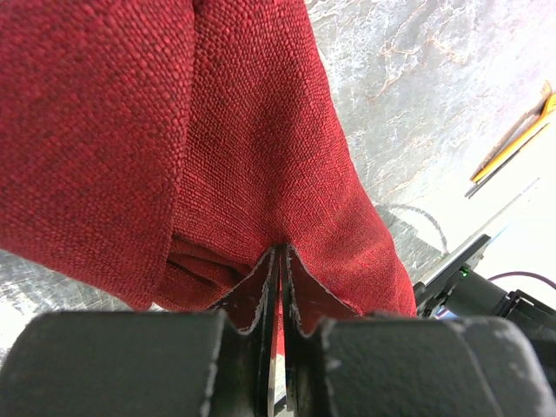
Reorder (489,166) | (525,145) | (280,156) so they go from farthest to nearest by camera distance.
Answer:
(525,145) > (489,166) > (280,156)

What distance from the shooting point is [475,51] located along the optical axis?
19.9 centimetres

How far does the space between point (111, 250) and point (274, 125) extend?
0.061m

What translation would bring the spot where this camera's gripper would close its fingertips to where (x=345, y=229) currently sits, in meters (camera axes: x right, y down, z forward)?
(0.030, -0.009, 0.007)

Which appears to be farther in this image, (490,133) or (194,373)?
(490,133)

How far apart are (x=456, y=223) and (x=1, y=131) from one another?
384 millimetres

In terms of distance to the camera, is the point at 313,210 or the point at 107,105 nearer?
the point at 107,105

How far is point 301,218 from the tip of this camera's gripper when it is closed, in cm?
2.3

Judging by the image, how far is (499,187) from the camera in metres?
0.413

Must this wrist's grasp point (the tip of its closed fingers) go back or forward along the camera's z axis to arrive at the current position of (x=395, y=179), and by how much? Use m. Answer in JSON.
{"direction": "forward", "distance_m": 0.062}

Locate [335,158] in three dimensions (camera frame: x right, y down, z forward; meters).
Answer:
(0.020, -0.020, 0.131)

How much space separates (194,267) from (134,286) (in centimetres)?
2.5

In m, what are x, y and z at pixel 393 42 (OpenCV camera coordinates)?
(0.047, -0.072, 0.145)

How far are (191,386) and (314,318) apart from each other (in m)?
0.046

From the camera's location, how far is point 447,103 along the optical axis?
208mm

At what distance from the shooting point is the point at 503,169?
0.384 meters

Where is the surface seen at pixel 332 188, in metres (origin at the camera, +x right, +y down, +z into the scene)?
(0.020, -0.008, 0.136)

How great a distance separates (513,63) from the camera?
24.9cm

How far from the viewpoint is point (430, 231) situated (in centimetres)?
31.5

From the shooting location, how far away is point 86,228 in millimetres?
85

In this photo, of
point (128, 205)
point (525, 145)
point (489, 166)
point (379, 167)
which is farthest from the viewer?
point (525, 145)

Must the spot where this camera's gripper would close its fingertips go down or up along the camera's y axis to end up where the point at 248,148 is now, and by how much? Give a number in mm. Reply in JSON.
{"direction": "up", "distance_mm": 39}

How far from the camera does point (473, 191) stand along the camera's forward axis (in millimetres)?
344

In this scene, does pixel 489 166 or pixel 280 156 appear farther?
pixel 489 166

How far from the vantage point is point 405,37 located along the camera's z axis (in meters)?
0.148

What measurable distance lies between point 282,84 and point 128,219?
0.059 meters

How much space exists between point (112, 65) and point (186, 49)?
0.056 feet
